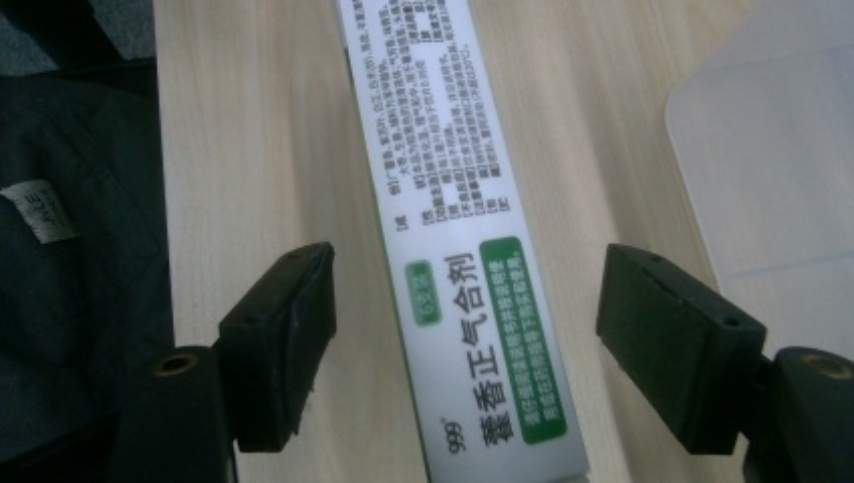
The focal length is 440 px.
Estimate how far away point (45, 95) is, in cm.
25.5
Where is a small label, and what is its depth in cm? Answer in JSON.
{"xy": [33, 196], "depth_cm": 21.8}
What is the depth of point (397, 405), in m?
0.161
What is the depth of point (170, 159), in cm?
17.3
